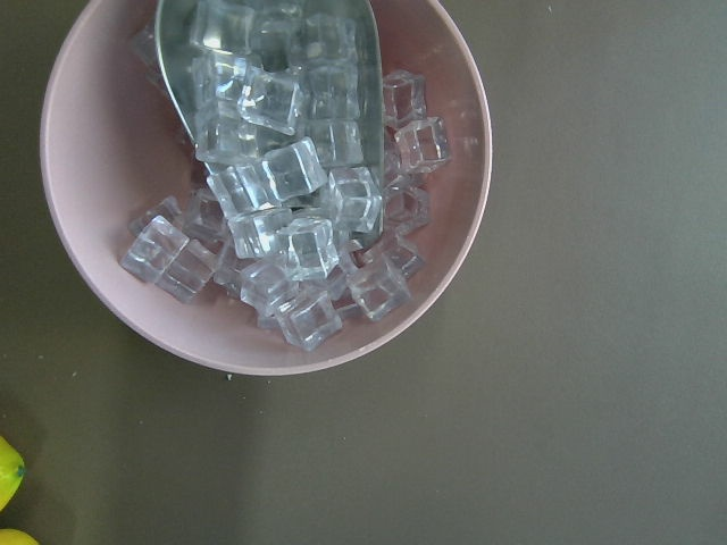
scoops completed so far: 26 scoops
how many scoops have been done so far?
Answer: 26 scoops so far
How far back from the lens is the surface at (680, 118)? Roughly is fine. Say it as you would aloud.
Answer: Thirty-three centimetres.
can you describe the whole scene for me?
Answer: a pink bowl holding a pile of clear ice-like cubes sits on a plain grey-brown surface, seen from above. a metal-looking scoop rests in the bowl with cubes in it. parts of two yellow objects, maybe lemons, peek in at the lower left corner.
I want the one farther from the camera, the pink bowl at (103, 261) or the surface at (428, 392).
Answer: The surface at (428, 392).
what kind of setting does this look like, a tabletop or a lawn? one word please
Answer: tabletop
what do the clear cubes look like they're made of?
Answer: they look like clear plastic or acrylic, though they could be real ice.
